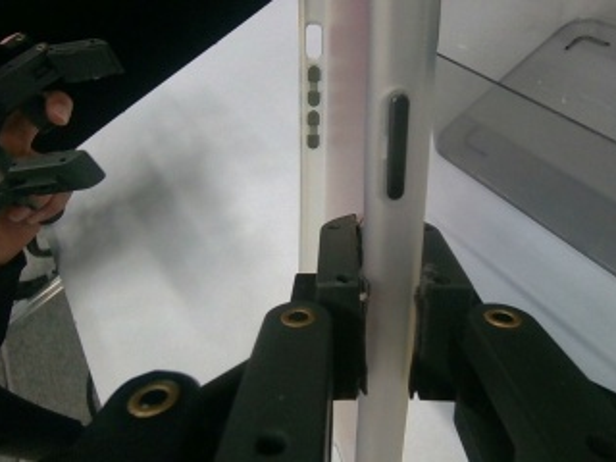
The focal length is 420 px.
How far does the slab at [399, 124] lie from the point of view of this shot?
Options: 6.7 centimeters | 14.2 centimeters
6.7 centimeters
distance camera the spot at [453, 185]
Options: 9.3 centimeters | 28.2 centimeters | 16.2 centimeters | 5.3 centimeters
28.2 centimeters
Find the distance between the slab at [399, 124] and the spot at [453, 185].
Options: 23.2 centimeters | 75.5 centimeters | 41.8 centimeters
23.2 centimeters
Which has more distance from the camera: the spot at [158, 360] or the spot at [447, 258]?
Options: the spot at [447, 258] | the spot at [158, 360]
the spot at [158, 360]
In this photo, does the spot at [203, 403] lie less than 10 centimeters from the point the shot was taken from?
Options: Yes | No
Yes
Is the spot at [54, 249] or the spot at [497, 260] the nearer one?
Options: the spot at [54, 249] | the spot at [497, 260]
the spot at [497, 260]
